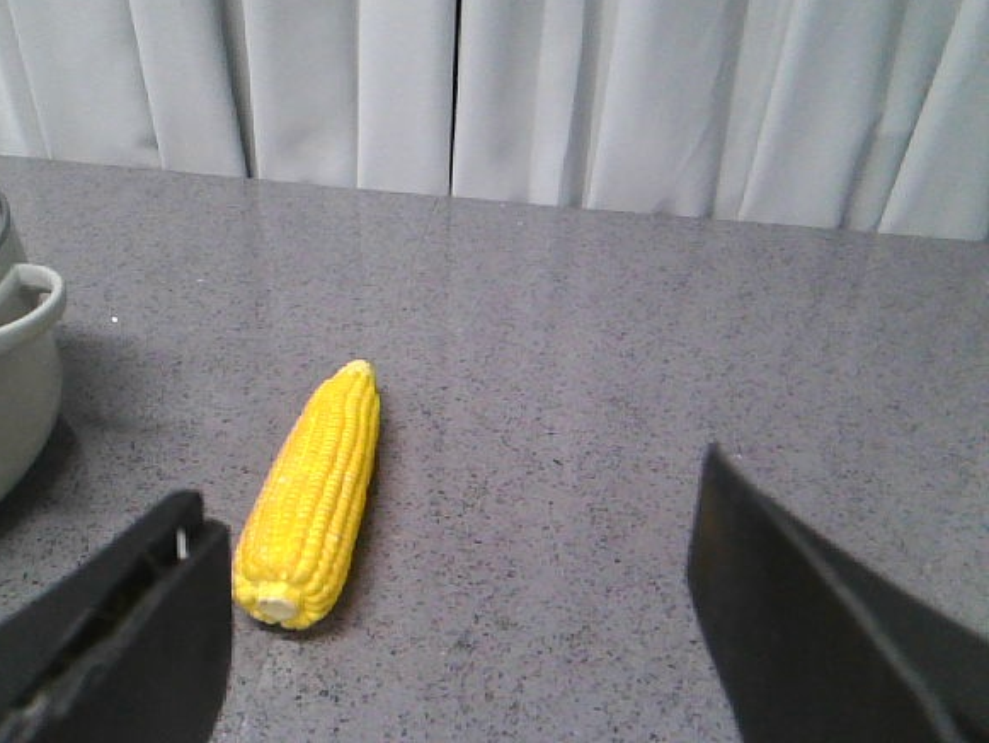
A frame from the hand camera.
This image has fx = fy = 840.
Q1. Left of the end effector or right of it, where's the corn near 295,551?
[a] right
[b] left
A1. [b]

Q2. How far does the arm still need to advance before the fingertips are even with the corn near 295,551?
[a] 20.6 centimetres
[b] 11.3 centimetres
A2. [a]

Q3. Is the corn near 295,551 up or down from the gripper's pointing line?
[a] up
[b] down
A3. [b]

